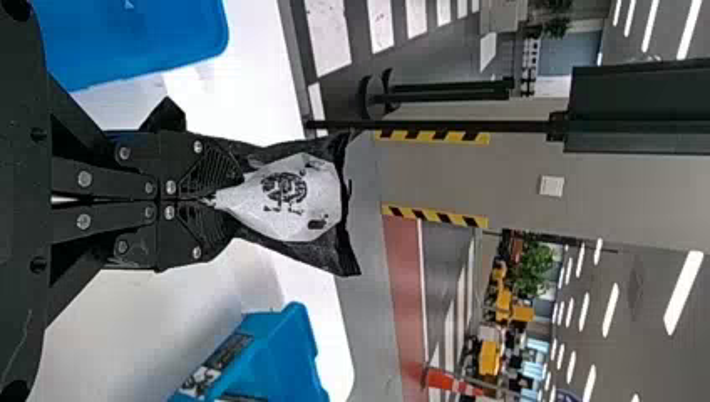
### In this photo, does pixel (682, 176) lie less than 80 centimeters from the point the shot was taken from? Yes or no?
no

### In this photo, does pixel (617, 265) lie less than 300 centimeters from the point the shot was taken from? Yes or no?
no

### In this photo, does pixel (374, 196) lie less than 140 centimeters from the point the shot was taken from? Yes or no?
no

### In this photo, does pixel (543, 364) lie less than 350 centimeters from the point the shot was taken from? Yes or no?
no

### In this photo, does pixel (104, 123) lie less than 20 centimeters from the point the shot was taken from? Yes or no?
no

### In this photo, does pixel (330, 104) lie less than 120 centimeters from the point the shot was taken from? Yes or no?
no

